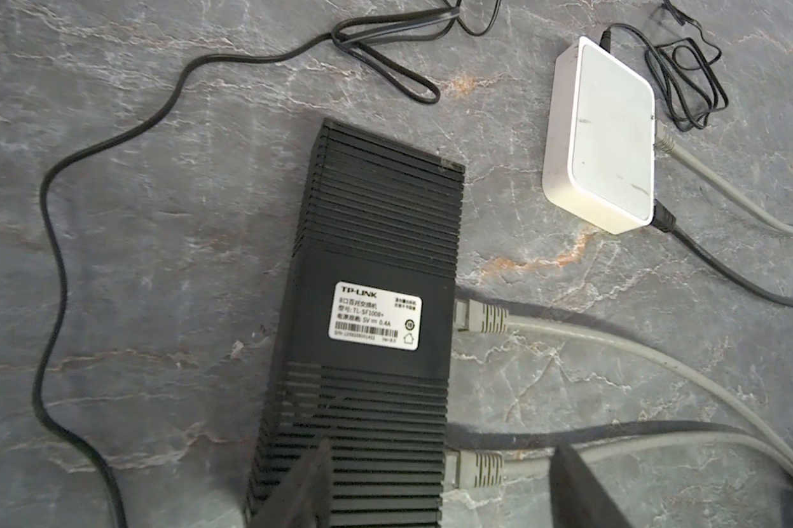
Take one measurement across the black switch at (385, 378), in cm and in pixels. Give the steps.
Real size ≈ 6.8 cm
Opposite edges: (272, 357), (448, 391)
Size in the image = √((448 − 272)² + (391 − 357)²) = 179 px
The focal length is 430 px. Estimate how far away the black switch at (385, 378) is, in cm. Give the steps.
Distance = focal length × real size / size in the image = 430 × 6.8 / 179 = 16.3 cm
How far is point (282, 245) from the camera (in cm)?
18.1
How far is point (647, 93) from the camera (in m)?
0.292
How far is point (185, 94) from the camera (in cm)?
17.7
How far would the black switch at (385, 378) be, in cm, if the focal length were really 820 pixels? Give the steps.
Distance = focal length × real size / size in the image = 820 × 6.8 / 179 = 31.2 cm
